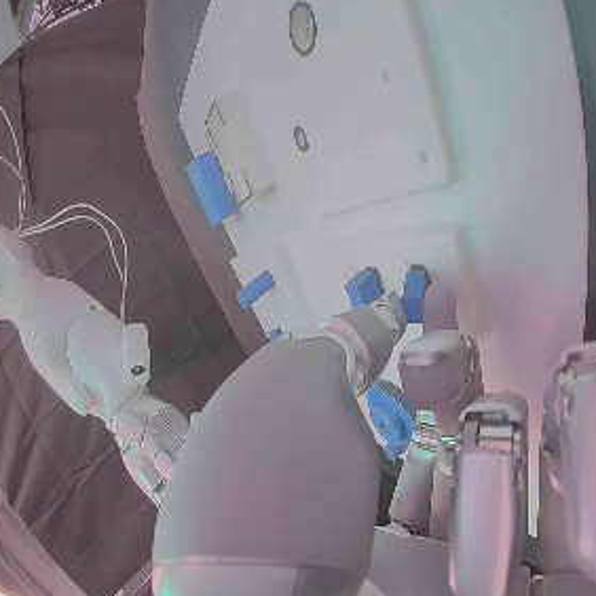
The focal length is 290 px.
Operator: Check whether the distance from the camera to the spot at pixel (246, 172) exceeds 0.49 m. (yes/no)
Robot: no
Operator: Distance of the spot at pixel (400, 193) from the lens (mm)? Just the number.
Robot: 127
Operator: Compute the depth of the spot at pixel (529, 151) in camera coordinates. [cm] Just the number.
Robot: 7.7
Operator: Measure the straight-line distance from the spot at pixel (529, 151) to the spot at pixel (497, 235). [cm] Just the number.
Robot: 3.3
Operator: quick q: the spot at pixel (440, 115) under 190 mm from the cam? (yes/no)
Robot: yes
